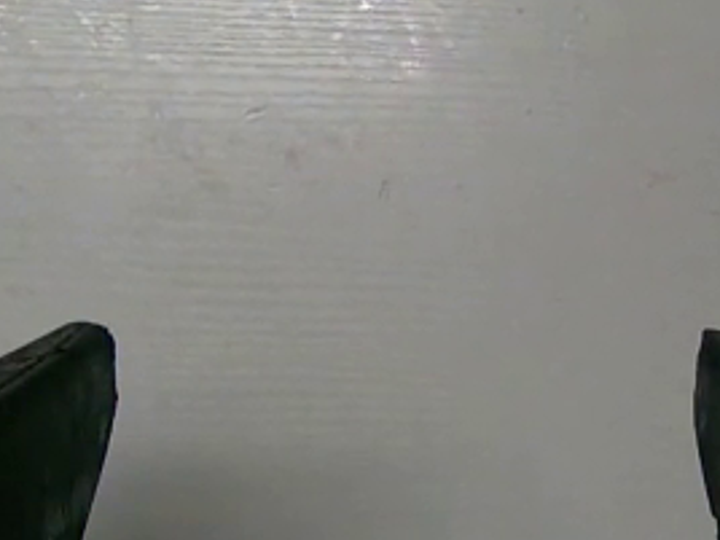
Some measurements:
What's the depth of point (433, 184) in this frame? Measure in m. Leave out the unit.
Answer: 0.357
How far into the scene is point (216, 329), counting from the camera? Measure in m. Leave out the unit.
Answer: 0.345
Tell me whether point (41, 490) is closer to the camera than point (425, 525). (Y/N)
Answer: Y
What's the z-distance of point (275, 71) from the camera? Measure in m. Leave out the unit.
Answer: 0.345
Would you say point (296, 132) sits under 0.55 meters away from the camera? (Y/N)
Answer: Y
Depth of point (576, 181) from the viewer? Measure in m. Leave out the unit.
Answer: 0.367
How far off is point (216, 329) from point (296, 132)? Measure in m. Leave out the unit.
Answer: 0.069
